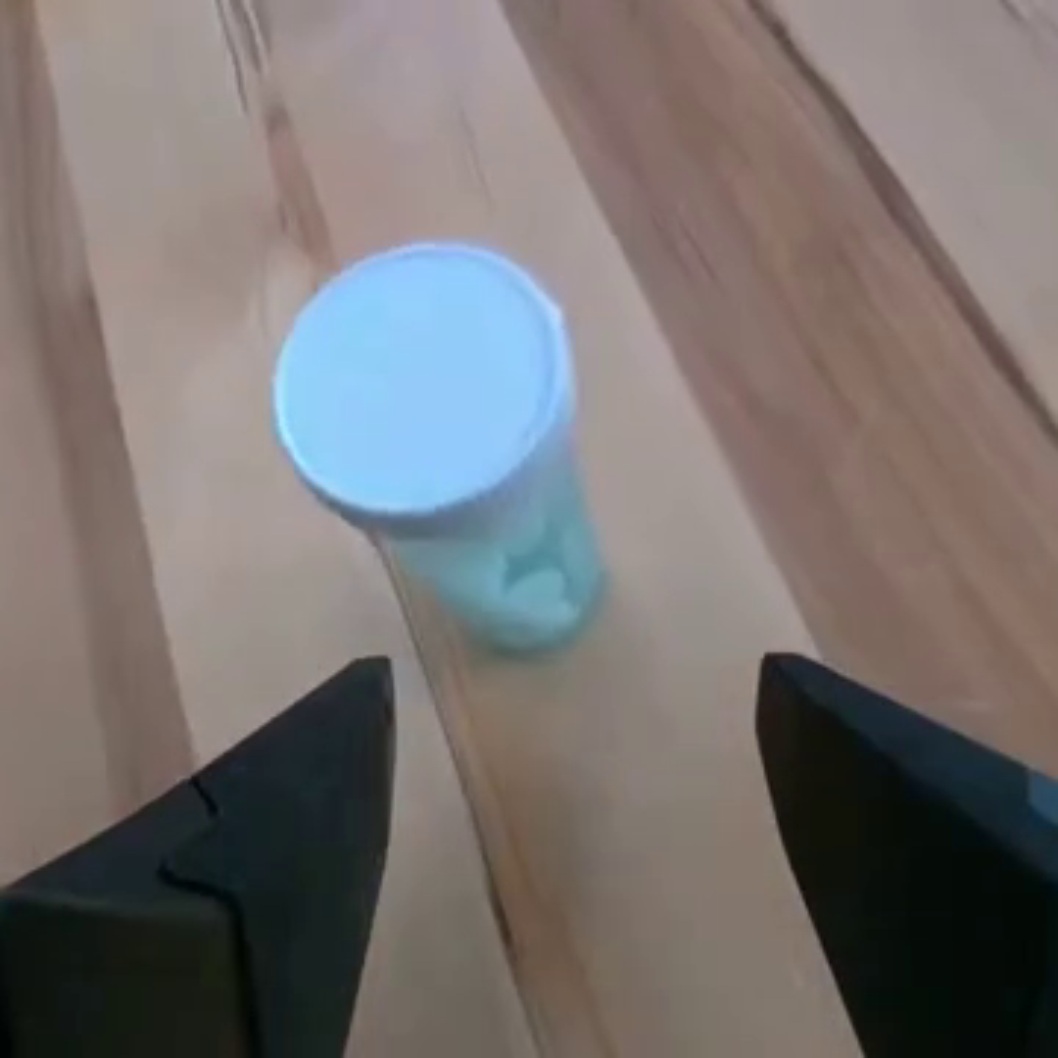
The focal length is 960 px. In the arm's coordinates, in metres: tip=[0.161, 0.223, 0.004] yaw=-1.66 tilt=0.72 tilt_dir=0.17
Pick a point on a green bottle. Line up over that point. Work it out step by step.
Green bottle: at (439, 427)
Where the gripper would land: (616, 721)
Error right in the picture ≈ -0.010 m
Error up in the picture ≈ 0.017 m
Picture right, in the arm's axes = (cos(yaw), sin(yaw)) = (cos(-1.66), sin(-1.66)) = (-0.089, -0.996)
Picture up, in the arm's axes = (-sin(yaw), cos(yaw)) = (0.996, -0.089)
Move = error right × picture right + error up × picture up = -0.010 × (-0.089, -0.996) + 0.017 × (0.996, -0.089) = (0.018, 0.008) m
Target = tip + move = (0.161, 0.223) + (0.018, 0.008) = (0.179, 0.231) m
Distance to move = √(0.018² + 0.008²) = 0.01970 m
Lined up before the move (within 0.02 m)? 0.01970 < 0.02, so yes
